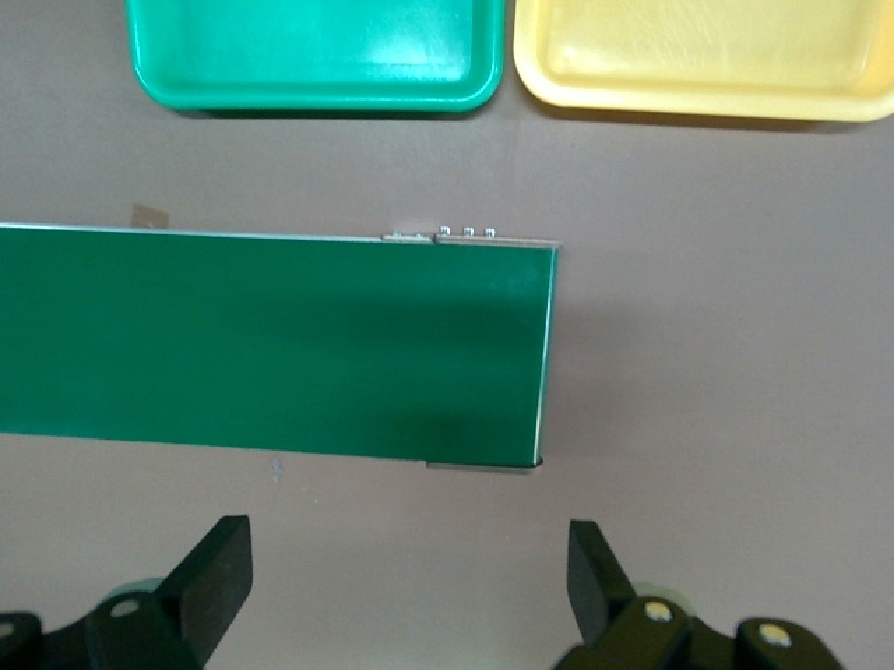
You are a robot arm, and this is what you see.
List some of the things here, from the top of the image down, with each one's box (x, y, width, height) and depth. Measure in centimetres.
yellow plastic tray: [514, 0, 380, 121]; 36.6 cm
green plastic tray: [126, 0, 378, 112]; 38.0 cm
green plastic tray: [0, 225, 557, 243]; 35.8 cm

